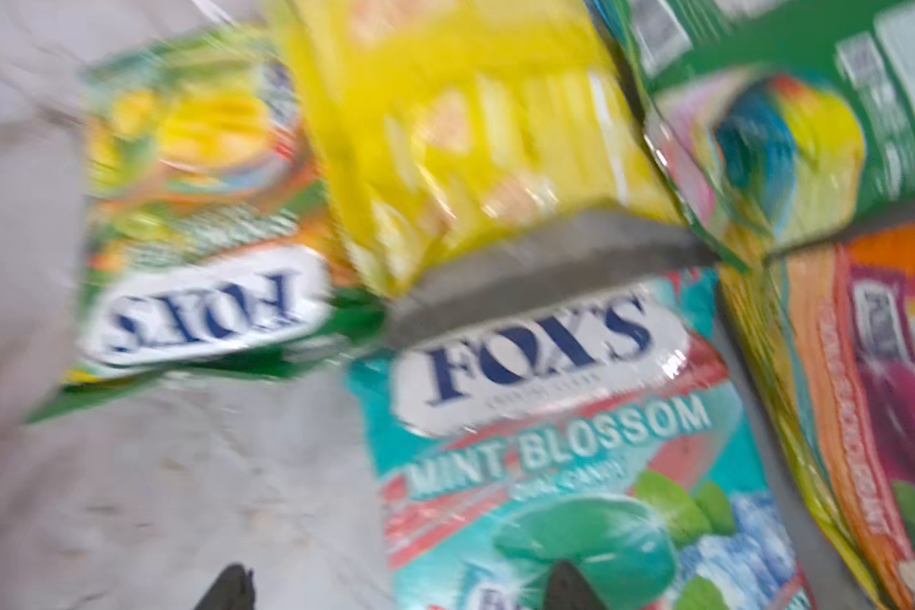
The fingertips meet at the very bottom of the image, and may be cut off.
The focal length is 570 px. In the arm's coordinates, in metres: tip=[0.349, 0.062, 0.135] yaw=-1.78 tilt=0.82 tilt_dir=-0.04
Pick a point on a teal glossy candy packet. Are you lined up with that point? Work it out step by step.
Teal glossy candy packet: at (560, 437)
Spot straight below the gripper: (451, 548)
Gap right in the image ≈ 0.035 m
Gap up in the image ≈ 0.031 m
Image right, in the arm's axes = (cos(yaw), sin(yaw)) = (cos(-1.78), sin(-1.78)) = (-0.208, -0.978)
Image up, in the arm's axes = (-sin(yaw), cos(yaw)) = (0.978, -0.208)
Move = gap right × image right + gap up × image up = 0.035 × (-0.208, -0.978) + 0.031 × (0.978, -0.208) = (0.023, -0.041) m
Goal = tip + move = (0.349, 0.062) + (0.023, -0.041) = (0.372, 0.021) m
Distance to move = √(0.023² + (-0.041)²) = 0.047 m
Lined up (within 0.02 m)? 0.047 ≥ 0.02, so no
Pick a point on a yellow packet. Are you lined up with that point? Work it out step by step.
Yellow packet: at (470, 123)
Spot straight below the gripper: (451, 548)
Gap right in the image ≈ 0.011 m
Gap up in the image ≈ 0.126 m
Image right, in the arm's axes = (cos(yaw), sin(yaw)) = (cos(-1.78), sin(-1.78)) = (-0.208, -0.978)
Image up, in the arm's axes = (-sin(yaw), cos(yaw)) = (0.978, -0.208)
Move = gap right × image right + gap up × image up = 0.011 × (-0.208, -0.978) + 0.126 × (0.978, -0.208) = (0.121, -0.037) m
Goal = tip + move = (0.349, 0.062) + (0.121, -0.037) = (0.470, 0.025) m
Distance to move = √(0.121² + (-0.037)²) = 0.127 m
Lined up (within 0.02 m)? 0.127 ≥ 0.02, so no
